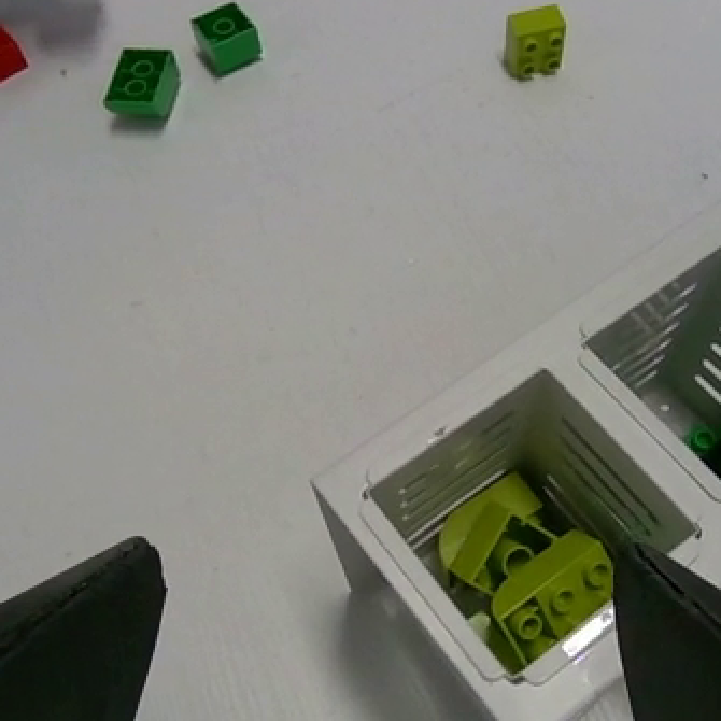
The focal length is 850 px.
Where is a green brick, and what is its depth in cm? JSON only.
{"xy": [147, 78], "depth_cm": 50.8}
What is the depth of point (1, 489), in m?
0.417
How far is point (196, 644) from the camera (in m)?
0.381
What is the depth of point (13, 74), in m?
0.542
